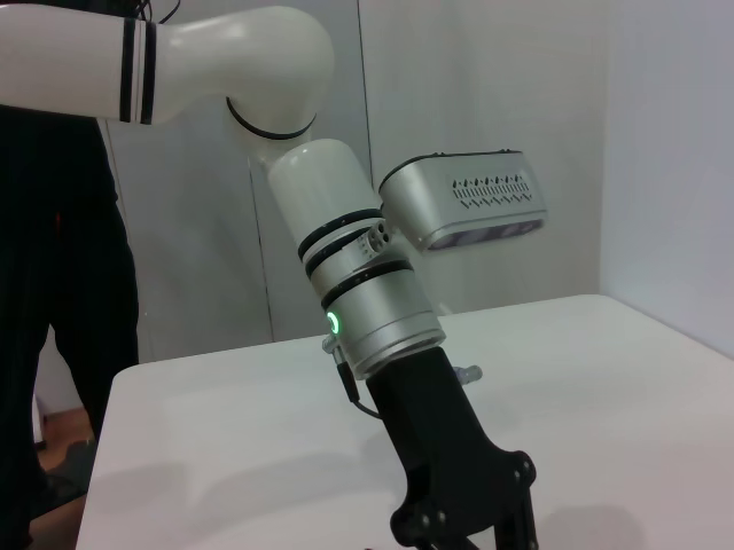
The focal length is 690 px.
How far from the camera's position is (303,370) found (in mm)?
706

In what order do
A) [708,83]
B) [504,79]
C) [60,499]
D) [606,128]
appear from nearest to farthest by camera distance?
[708,83], [606,128], [504,79], [60,499]

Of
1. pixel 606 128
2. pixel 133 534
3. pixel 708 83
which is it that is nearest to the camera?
pixel 133 534

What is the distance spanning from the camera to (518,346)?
2.402 ft

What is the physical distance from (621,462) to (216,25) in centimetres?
41.5

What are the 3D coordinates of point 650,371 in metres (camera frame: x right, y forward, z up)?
(0.262, 0.664, -0.090)

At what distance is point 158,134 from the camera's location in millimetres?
1996

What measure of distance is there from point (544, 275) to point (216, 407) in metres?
0.73

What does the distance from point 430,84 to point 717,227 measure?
986 mm

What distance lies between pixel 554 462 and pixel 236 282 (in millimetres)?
1748

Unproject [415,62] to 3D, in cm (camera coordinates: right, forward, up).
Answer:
(9.6, 162.0, 50.0)

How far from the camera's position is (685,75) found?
0.69 metres

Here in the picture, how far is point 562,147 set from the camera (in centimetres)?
110.0

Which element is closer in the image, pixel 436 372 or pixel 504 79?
pixel 436 372

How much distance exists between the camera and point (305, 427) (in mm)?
596

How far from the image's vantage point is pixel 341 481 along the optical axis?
0.52 metres

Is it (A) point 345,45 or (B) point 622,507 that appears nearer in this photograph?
(B) point 622,507

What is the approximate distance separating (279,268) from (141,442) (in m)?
1.59

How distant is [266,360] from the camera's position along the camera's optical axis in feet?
2.41

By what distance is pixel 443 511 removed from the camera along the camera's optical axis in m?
0.33

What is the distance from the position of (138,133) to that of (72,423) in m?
0.95

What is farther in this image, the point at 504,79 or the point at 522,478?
the point at 504,79

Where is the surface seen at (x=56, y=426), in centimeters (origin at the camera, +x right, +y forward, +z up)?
(-99.7, 220.2, -47.1)
